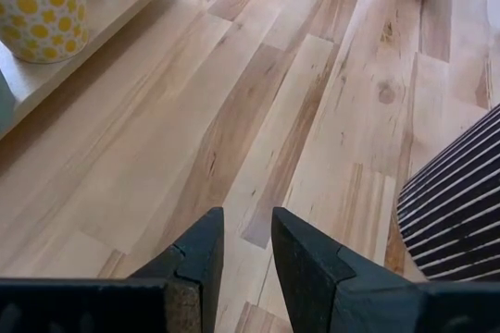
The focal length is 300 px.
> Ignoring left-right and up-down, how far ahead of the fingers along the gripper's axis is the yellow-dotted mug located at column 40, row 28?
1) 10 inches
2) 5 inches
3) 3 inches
2)
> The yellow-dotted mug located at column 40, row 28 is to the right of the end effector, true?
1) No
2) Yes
1)
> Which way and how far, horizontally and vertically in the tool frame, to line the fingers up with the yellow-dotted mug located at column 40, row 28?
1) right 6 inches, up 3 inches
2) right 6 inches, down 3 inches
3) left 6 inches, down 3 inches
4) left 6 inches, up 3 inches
4)
